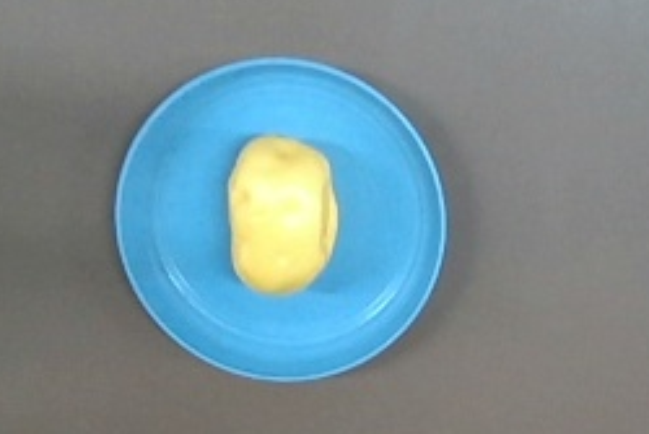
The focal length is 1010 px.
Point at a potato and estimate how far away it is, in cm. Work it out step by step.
Location: (284, 217)
Edges: (282, 139), (282, 294)
Apparent size = 294 - 139 = 155 px
Real size ~ 9.1 cm
Distance = focal length * real size / apparent size = 1010 * 9.1 / 155 = 59.3 cm
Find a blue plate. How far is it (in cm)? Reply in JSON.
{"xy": [388, 271], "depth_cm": 62.8}
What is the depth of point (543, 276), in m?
0.639
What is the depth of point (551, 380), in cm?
65.6
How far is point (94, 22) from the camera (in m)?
0.604
